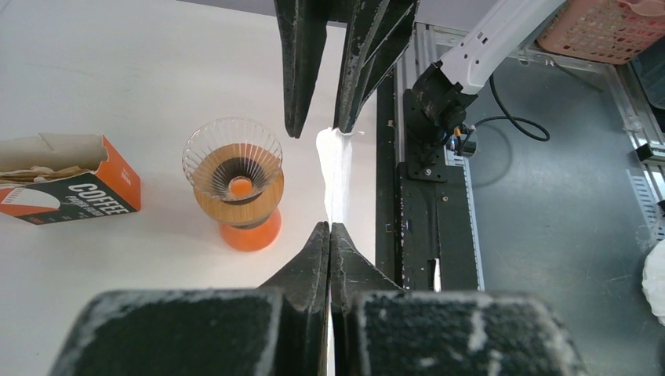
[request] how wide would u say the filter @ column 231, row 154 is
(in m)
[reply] Looks like 0.096 m.
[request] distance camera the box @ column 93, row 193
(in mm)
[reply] Depth: 407 mm.
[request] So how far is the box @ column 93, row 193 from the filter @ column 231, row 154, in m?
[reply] About 0.182 m apart.
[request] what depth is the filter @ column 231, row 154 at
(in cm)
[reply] It's about 38.8 cm away.
